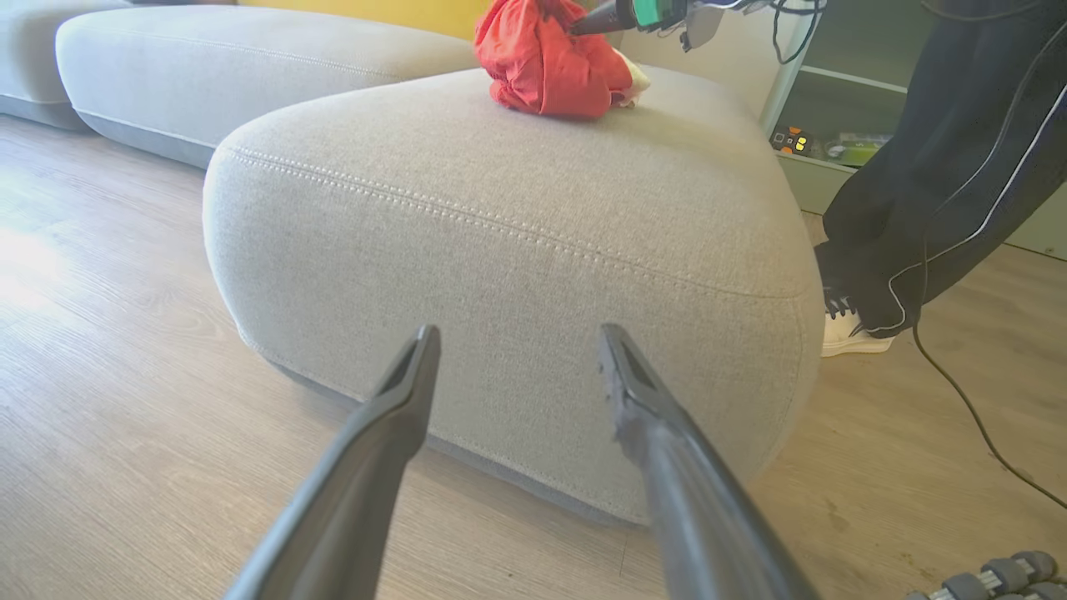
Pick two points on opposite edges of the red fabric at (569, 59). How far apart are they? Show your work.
Real span: about 14.0 cm
Edges: (478, 59), (621, 59)
Span in the image = 621 - 478 = 143 px
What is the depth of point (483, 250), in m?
0.287
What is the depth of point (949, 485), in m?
0.563
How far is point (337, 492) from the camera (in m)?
0.065
